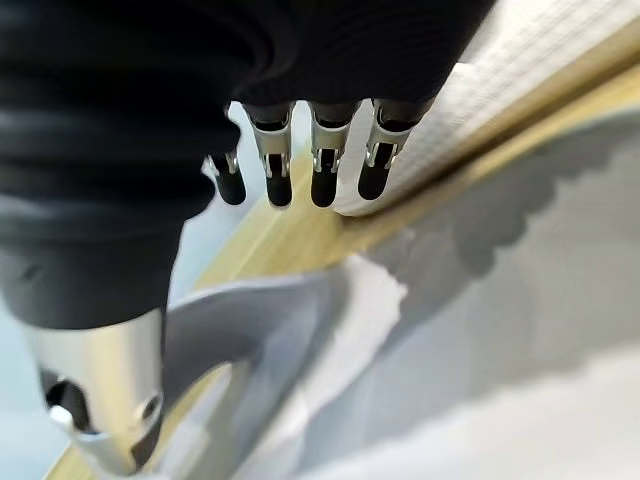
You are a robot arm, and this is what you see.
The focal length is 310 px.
Input: how far away is pixel (x=122, y=49) from the camera in this shot
Tell me briefly.
Output: Estimated at 4.0 centimeters.
Input: Please tell me the depth of pixel (x=410, y=228) as seen from the camera. Tell me briefly.
Output: Roughly 18.1 centimeters.
Input: Farther one, pixel (x=421, y=361) or pixel (x=331, y=354)? Tell me briefly.
Output: pixel (x=331, y=354)
Input: What's the range from the camera to pixel (x=444, y=462)? Tell me briefly.
Output: 9.9 centimeters.
Input: Can you tell how far pixel (x=553, y=210) is from the camera? Tell me briefly.
Output: That's 12.6 centimeters.
Input: how far away is pixel (x=489, y=412) from the camera in this shot
Tell me briefly.
Output: Approximately 10.0 centimeters.
